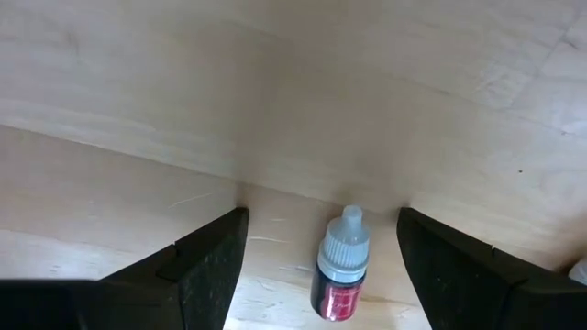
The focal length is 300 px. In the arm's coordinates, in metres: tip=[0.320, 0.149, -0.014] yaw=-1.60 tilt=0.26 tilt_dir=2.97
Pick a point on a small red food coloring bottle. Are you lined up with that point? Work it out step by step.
Small red food coloring bottle: at (339, 279)
Spot straight below the gripper: (323, 219)
Gap right in the picture ≈ 0.005 m
Gap up in the picture ≈ -0.007 m
Picture right, in the arm's axes = (cos(yaw), sin(yaw)) = (cos(-1.60), sin(-1.60)) = (-0.029, -1.000)
Picture up, in the arm's axes = (-sin(yaw), cos(yaw)) = (1.000, -0.029)
Move = gap right × picture right + gap up × picture up = 0.005 × (-0.029, -1.000) + (-0.007) × (1.000, -0.029) = (-0.007, -0.005) m
Goal = tip + move = (0.320, 0.149) + (-0.007, -0.005) = (0.313, 0.144) m
Length of the move = √((-0.007)² + (-0.005)²) = 0.009 m
Lined up (within 0.02 m)? 0.009 < 0.02, so yes
